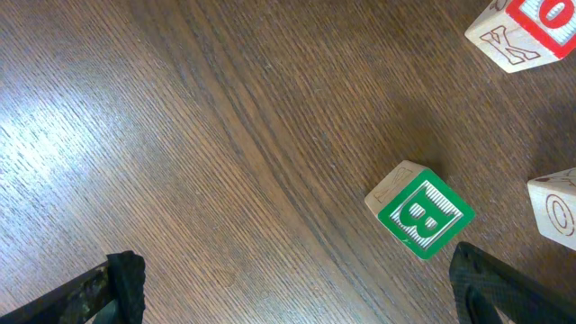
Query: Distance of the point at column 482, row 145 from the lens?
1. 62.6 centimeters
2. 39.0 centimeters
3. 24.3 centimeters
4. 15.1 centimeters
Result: 4
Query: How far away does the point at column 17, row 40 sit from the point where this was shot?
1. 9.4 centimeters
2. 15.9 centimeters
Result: 2
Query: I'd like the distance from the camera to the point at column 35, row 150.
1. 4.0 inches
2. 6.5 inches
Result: 2
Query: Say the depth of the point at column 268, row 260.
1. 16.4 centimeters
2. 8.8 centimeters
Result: 1
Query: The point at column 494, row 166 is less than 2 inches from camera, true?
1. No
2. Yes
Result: 1
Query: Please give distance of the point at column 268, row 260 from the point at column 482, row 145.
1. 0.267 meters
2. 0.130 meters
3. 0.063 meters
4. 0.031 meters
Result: 2
